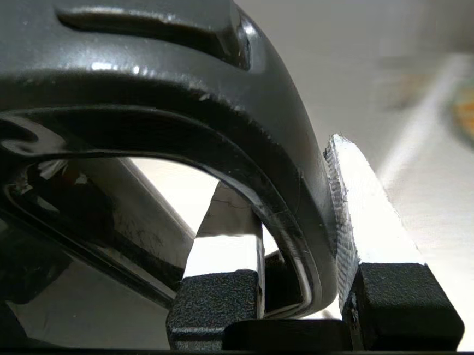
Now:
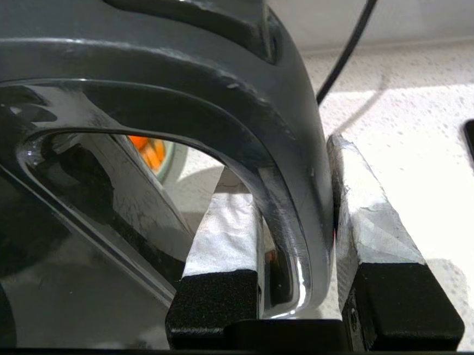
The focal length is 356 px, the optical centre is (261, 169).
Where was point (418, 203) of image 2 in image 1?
[453, 211]
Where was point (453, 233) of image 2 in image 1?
out of view
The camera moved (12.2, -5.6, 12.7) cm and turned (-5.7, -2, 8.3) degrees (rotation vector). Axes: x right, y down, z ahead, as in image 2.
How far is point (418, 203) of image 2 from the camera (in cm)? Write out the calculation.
In image 1: (453, 211)
Lens distortion: small
Without the rotation = (453, 211) rotated by (5.7, 2, -8.3) degrees = (470, 147)
Disparity in y = 147 − 203 = -56 px
Pixels from centre = 147 − 169 = -22 px
Depth = (focal length × move down − pixels from centre × move ahead) / disparity = (356 × (-5.6) − (-22) × 12.7) / (-56) = (-1993.6 − (-279.4)) / (-56) = -1714.2 / (-56) = 30.6 cm
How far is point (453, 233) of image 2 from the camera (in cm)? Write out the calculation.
In image 1: out of view, so can't triangulate
Depth by eye ≈ 28.3 cm
